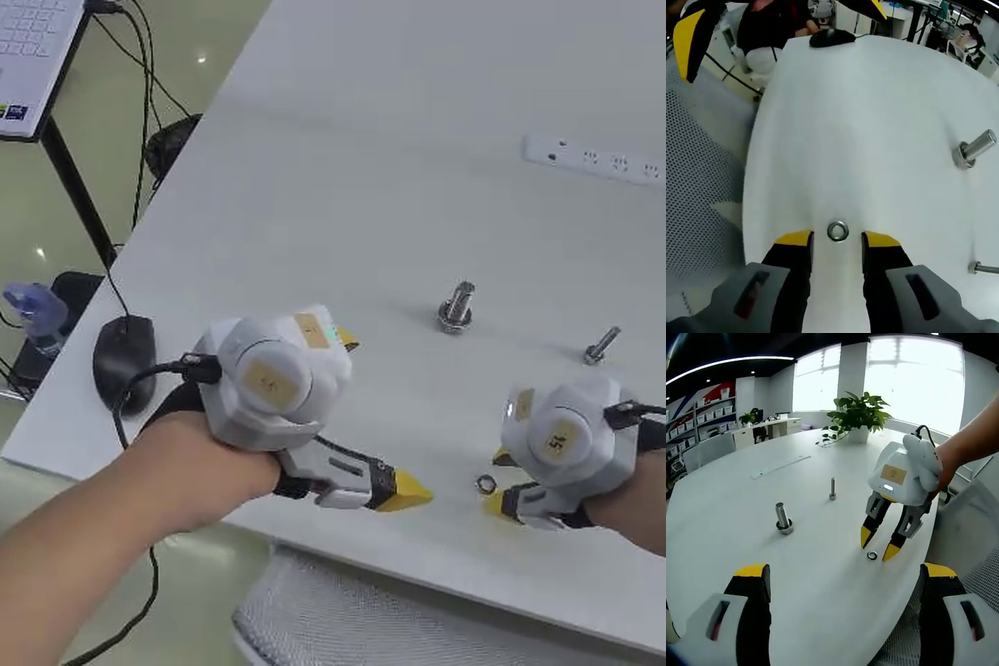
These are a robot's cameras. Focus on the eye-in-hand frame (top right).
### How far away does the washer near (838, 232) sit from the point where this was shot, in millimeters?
123 millimeters

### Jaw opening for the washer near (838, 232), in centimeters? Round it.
2 centimeters

